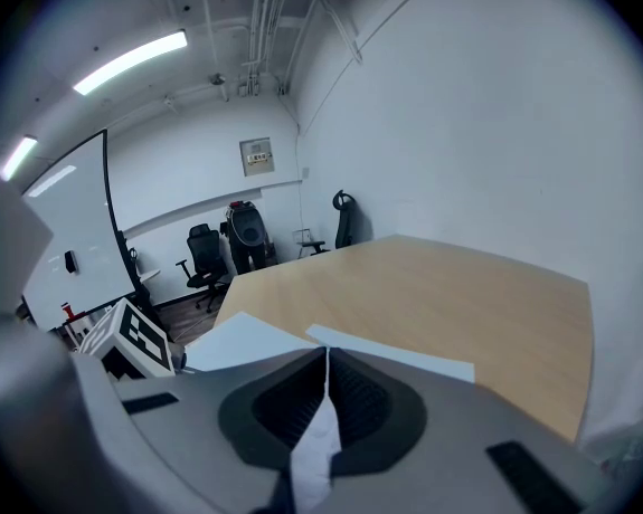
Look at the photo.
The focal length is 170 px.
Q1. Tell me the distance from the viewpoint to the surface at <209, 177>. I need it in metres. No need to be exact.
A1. 2.26

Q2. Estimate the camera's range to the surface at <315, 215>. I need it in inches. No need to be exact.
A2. 101

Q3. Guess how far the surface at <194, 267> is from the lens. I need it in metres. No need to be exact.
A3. 2.54

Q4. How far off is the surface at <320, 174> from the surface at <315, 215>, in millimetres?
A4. 658

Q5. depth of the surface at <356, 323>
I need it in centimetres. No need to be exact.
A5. 35

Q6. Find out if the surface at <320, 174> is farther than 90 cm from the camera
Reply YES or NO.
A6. YES.

